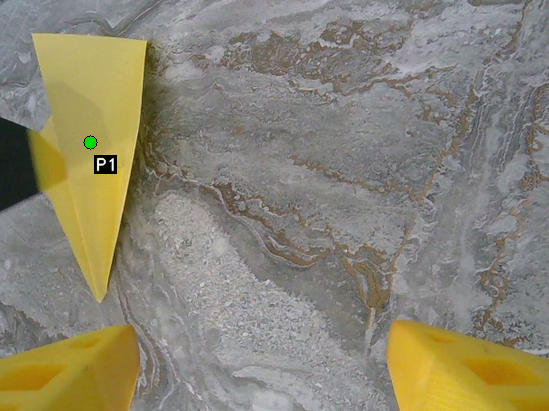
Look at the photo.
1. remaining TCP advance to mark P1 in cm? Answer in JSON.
{"result_cm": 20.0}
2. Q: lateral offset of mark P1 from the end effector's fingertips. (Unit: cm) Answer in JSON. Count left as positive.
{"left_cm": 13.1}
